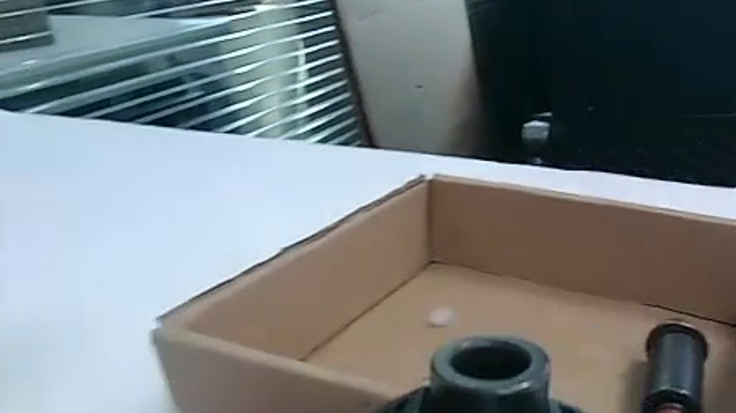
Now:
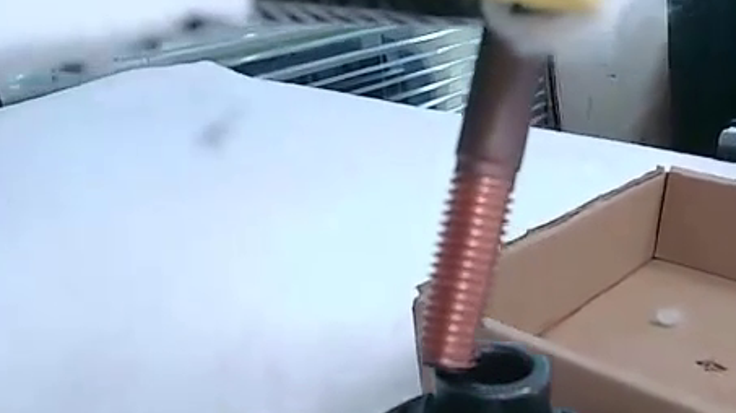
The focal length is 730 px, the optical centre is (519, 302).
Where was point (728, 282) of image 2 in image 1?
[501, 278]
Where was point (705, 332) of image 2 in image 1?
[478, 328]
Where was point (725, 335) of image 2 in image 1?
[496, 329]
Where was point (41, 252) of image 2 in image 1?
out of view
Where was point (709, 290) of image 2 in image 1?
[483, 288]
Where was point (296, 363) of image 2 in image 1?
out of view
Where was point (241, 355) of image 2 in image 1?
out of view
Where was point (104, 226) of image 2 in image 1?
out of view
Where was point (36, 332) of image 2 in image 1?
out of view
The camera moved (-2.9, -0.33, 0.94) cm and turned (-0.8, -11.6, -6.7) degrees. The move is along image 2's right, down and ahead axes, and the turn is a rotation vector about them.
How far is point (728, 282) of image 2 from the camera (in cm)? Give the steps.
Match in image 1: (501, 278)
Lens distortion: small
Corrected for the turn = (501, 278) rotated by (0.8, 11.6, 6.7) degrees = (653, 274)
Shift in x = 653 − 728 = -75 px
Pixels from centre = 653 − 519 = 134 px
Depth = (focal length × move right − pixels from centre × move ahead) ÷ shift = (730 × (-2.9) − 134 × 0.94) ÷ (-75) = (-2117 − 125.96) ÷ (-75) = -2242.96 ÷ (-75) = 29.9 cm
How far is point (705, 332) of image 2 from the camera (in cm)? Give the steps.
Match in image 1: (478, 328)
Lens distortion: small
Corrected for the turn = (478, 328) rotated by (0.8, 11.6, 6.7) degrees = (624, 322)
Shift in x = 624 − 705 = -81 px
Pixels from centre = 624 − 519 = 105 px
Depth = (focal length × move right − pixels from centre × move ahead) ÷ shift = (730 × (-2.9) − 105 × 0.94) ÷ (-81) = (-2117 − 98.7) ÷ (-81) = -2215.7 ÷ (-81) = 27.4 cm
